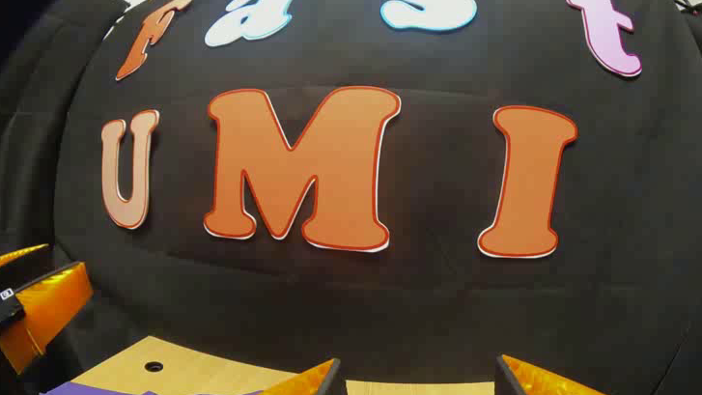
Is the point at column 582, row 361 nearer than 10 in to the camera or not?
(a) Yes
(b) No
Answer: b
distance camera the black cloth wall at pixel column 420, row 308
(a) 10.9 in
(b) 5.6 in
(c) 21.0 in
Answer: c
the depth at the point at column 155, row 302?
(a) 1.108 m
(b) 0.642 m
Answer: b
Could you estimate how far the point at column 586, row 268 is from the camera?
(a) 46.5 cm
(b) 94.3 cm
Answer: a
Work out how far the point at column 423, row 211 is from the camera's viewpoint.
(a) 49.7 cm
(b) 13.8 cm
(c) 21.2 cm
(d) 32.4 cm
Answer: a
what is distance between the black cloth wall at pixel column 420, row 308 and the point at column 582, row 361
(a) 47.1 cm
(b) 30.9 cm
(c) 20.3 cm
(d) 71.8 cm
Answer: a
